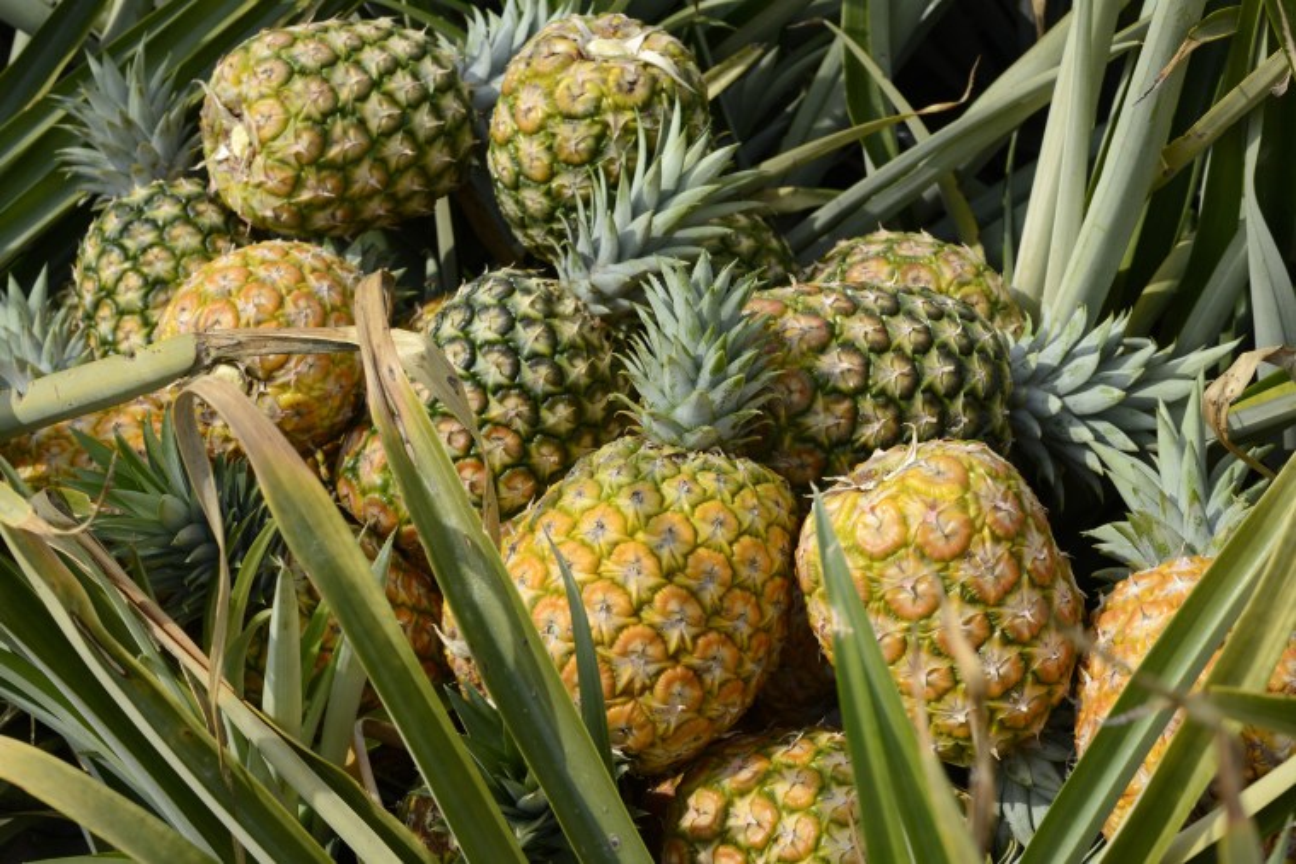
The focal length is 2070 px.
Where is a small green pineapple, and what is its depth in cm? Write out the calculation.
Location: (138, 201)
Endpoints: (138, 55), (138, 345)
Size in pixels = 345 - 55 = 290 px
Real size ≈ 16.8 cm
Distance from the camera = focal length × real size / size in pixels = 2070 × 16.8 / 290 = 119.9 cm
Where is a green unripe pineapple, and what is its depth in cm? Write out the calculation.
Location: (335, 128)
Endpoints: (205, 138), (471, 115)
Size in pixels = √((471 - 205)² + (138 - 115)²) = 267 px
Real size ≈ 14.8 cm
Distance from the camera = focal length × real size / size in pixels = 2070 × 14.8 / 267 = 114.7 cm
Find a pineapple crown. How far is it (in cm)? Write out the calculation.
Location: (1092, 392)
Endpoints: (1012, 425), (1232, 345)
Size in pixels = √((1232 - 1012)² + (425 - 345)²) = 234 px
Real size ≈ 12.5 cm
Distance from the camera = focal length × real size / size in pixels = 2070 × 12.5 / 234 = 110.6 cm
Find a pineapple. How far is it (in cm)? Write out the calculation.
Location: (669, 534)
Endpoints: (638, 769), (705, 258)
Size in pixels = √((705 - 638)² + (769 - 258)²) = 515 px
Real size ≈ 24.4 cm
Distance from the camera = focal length × real size / size in pixels = 2070 × 24.4 / 515 = 98.1 cm
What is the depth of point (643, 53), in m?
1.148
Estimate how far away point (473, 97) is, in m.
1.209
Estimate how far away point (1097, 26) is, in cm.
112.5
